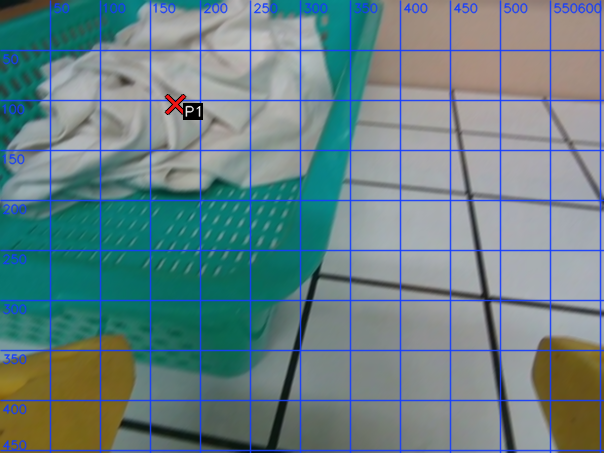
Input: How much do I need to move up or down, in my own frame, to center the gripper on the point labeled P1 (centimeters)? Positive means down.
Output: -1.7
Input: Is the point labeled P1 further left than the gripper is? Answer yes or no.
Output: Yes.
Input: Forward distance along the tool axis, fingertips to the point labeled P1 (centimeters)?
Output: 19.5
